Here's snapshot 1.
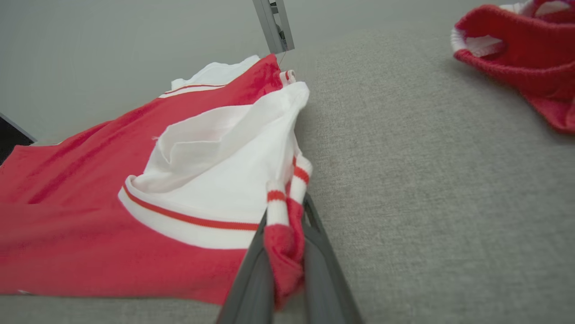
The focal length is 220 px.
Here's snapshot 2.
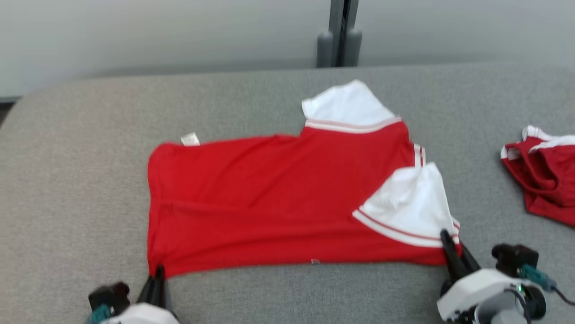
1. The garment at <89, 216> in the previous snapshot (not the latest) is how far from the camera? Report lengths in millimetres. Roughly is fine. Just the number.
154
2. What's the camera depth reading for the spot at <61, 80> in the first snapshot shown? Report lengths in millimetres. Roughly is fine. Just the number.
628
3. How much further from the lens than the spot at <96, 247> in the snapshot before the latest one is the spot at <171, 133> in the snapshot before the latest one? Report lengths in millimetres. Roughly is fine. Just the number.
33
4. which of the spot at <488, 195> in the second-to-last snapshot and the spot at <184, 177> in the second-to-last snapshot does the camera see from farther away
spot at <184, 177> in the second-to-last snapshot
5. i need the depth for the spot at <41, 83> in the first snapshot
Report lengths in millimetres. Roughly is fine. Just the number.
633
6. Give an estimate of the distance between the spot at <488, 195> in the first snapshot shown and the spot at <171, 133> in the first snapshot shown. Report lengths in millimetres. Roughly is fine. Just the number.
202
